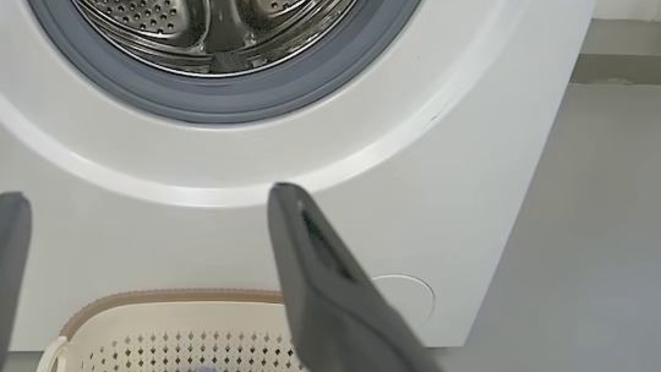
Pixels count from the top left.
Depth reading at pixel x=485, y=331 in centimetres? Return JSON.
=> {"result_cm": 77.7}
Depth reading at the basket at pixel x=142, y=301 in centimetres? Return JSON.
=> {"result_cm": 53.8}
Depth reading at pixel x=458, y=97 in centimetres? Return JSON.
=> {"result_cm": 52.5}
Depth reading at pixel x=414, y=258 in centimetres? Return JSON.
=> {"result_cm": 62.4}
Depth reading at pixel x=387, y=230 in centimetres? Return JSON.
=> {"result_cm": 59.5}
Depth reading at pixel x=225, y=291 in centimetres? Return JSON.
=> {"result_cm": 56.2}
